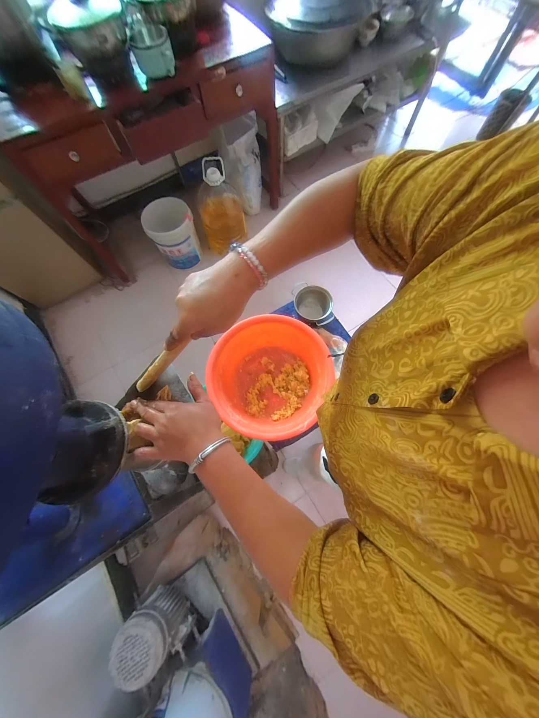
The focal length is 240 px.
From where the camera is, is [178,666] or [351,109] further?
[351,109]

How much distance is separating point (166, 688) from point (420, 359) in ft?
4.000

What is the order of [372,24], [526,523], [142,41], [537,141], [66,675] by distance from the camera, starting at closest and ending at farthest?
[526,523] → [537,141] → [66,675] → [142,41] → [372,24]

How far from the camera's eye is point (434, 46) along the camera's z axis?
1645mm

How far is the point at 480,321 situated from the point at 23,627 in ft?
4.316

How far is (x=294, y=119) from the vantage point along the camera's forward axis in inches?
60.84

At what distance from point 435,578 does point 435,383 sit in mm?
141

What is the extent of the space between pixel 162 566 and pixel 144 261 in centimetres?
190.8

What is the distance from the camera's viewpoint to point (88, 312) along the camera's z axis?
5.195ft

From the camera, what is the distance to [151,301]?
5.703ft

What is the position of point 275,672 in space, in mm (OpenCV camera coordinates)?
(25, 1313, 1003)

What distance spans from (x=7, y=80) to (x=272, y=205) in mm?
1603

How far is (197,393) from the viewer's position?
38.5 centimetres

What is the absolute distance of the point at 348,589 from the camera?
0.226 meters

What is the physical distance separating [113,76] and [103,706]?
225.8 centimetres

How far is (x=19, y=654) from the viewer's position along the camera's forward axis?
67.5 cm

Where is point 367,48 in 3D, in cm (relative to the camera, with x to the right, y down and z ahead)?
(65.0, -204.8, 158.3)

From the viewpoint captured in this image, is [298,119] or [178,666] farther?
[298,119]

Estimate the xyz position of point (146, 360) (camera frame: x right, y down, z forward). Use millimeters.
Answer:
(-792, 12, 1542)

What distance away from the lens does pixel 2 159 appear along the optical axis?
1.028m

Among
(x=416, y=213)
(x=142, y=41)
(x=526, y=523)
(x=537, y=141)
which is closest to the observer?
(x=526, y=523)

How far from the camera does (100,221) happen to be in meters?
1.660

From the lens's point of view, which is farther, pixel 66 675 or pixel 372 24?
pixel 372 24
